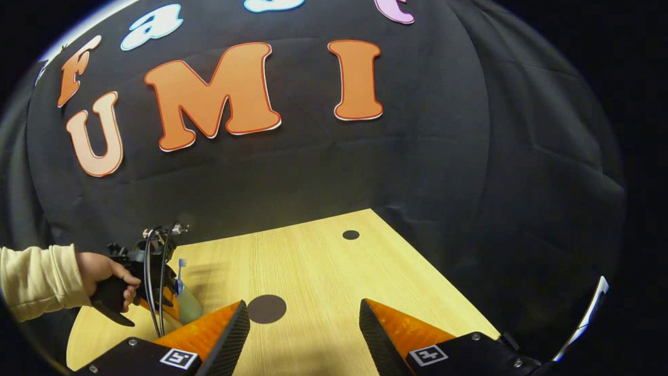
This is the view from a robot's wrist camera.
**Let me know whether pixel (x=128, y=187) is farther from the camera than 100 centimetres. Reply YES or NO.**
NO

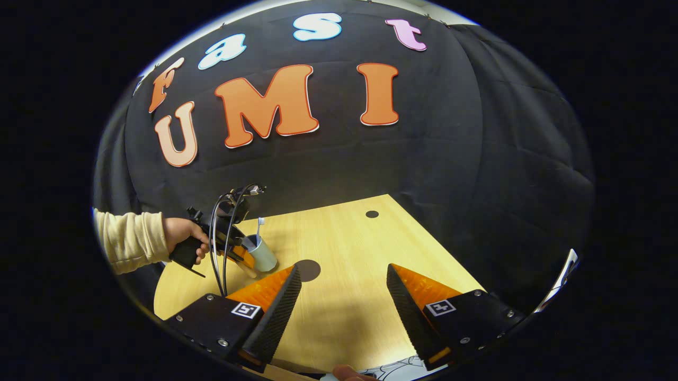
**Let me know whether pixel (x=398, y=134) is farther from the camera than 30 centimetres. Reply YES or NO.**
YES

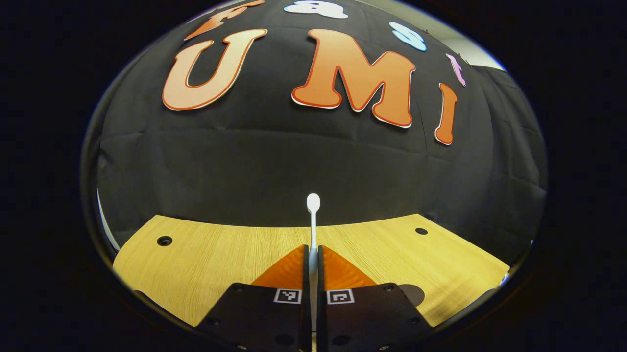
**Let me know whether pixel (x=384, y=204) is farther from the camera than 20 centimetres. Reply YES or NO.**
YES

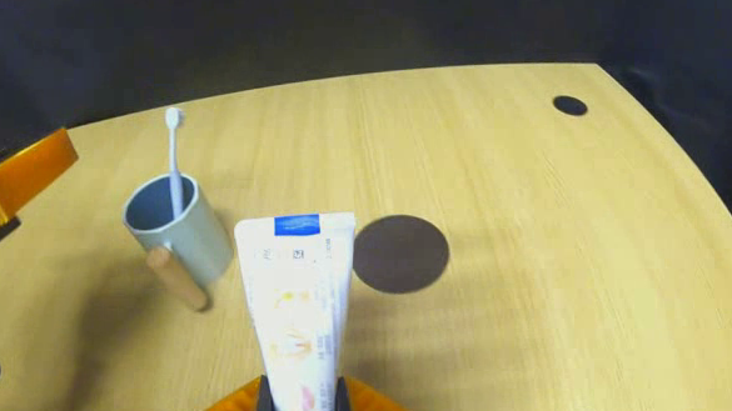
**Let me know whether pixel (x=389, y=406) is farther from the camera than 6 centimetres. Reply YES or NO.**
YES

